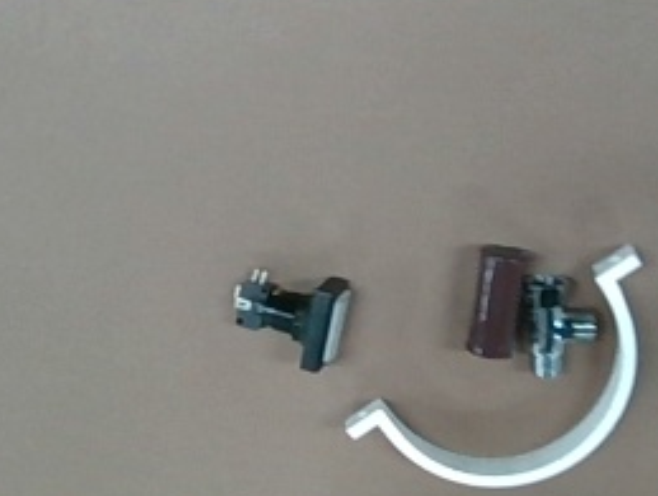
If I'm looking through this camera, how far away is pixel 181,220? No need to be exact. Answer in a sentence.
By my estimate, pixel 181,220 is 23 inches from the camera.
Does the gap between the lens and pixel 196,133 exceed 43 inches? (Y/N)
N
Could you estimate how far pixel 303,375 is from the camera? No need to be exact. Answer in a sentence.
By my estimate, pixel 303,375 is 24 inches from the camera.
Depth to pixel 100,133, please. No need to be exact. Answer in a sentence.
In this image, the depth of pixel 100,133 is roughly 23 inches.
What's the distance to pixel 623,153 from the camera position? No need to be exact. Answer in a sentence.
Along the camera's viewing axis, pixel 623,153 is 22 inches out.
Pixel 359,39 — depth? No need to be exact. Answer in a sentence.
The camera sees pixel 359,39 at a depth of 22 inches.
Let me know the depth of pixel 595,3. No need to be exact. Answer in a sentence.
From the viewpoint of this photo, pixel 595,3 is 21 inches away.
